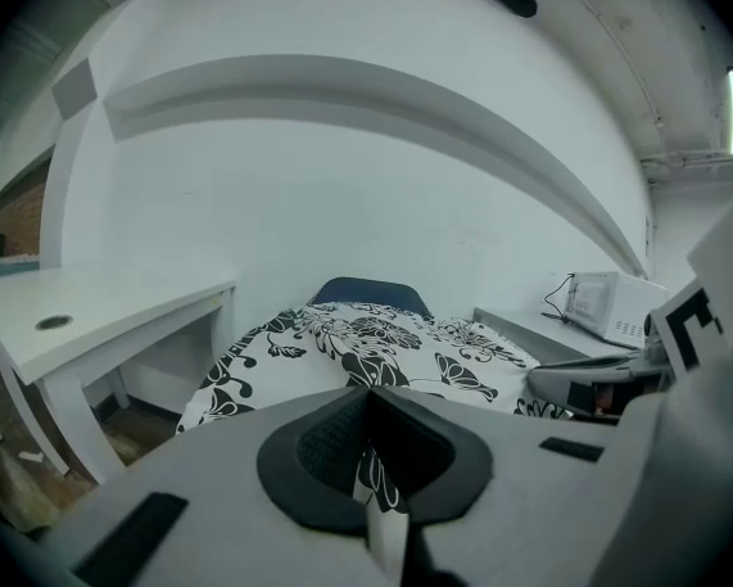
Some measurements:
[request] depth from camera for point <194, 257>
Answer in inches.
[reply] about 16.6 in
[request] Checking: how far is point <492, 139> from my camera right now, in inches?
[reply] about 15.8 in
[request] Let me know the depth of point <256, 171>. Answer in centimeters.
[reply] about 39.8 cm
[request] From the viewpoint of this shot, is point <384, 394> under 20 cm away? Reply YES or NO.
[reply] YES
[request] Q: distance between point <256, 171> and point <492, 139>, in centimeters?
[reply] about 64.6 cm
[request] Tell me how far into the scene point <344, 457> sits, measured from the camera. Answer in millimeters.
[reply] about 79 mm
